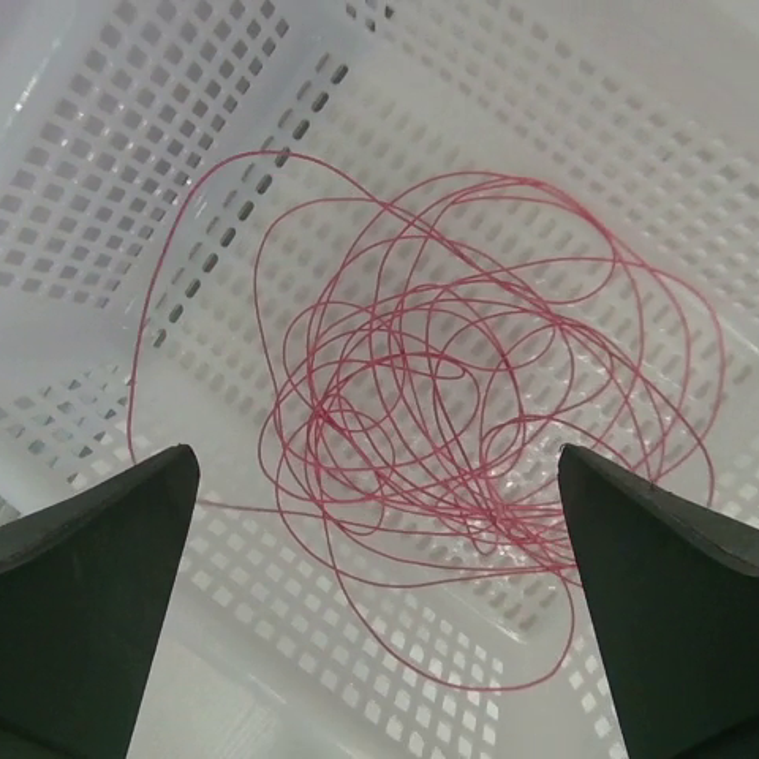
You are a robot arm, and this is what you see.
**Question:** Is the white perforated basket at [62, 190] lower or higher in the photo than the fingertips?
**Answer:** higher

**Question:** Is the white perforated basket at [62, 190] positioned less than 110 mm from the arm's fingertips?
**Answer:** no

